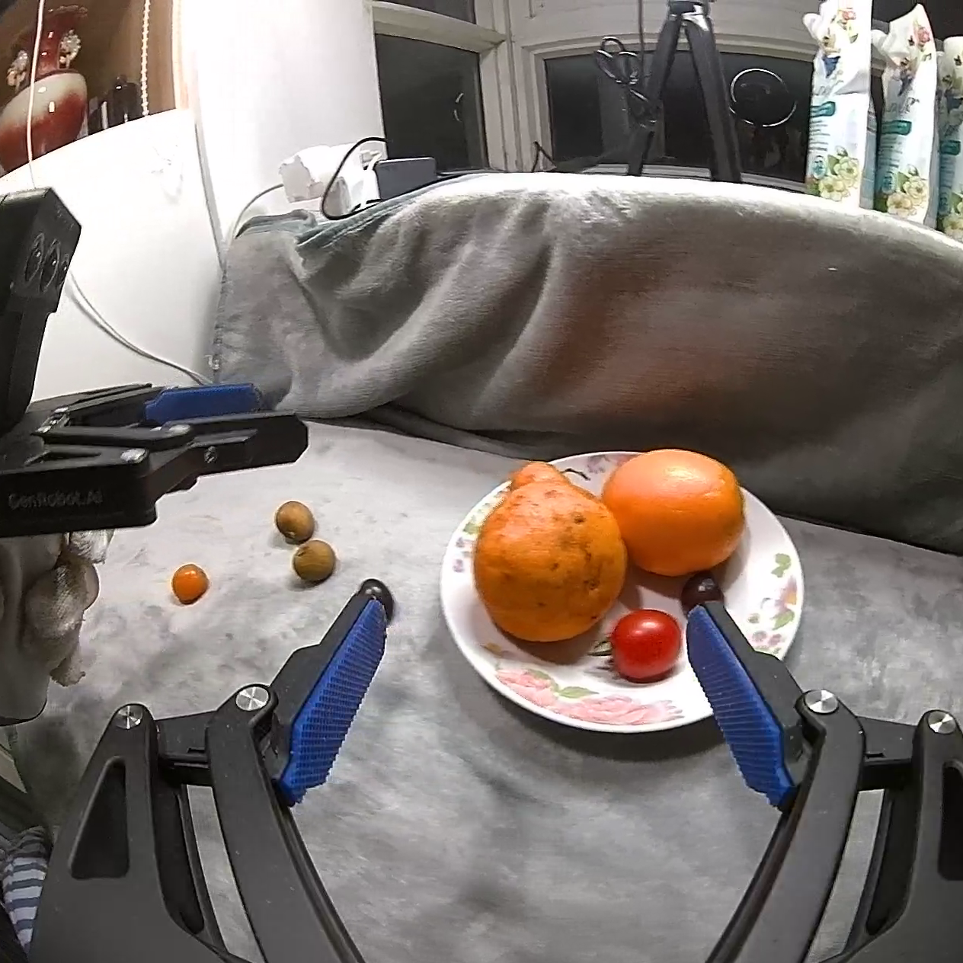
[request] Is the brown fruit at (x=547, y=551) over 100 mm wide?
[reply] no
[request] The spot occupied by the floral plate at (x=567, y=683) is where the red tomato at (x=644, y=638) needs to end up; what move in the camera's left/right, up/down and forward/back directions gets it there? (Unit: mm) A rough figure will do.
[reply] left 32 mm, down 20 mm and forward 0 mm
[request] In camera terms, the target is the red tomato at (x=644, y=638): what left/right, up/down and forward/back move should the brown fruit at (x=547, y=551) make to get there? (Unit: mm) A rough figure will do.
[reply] right 42 mm, down 39 mm and forward 4 mm
